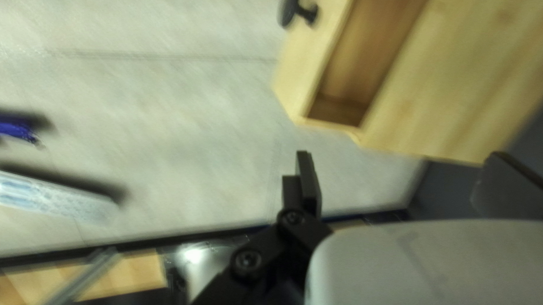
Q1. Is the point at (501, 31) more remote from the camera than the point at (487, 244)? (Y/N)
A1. Y

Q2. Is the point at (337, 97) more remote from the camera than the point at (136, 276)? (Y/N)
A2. N

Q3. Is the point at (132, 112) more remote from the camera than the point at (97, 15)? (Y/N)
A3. Y

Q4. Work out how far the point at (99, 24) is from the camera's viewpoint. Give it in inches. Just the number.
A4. 12.2

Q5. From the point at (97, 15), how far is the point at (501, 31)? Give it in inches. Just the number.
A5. 14.3

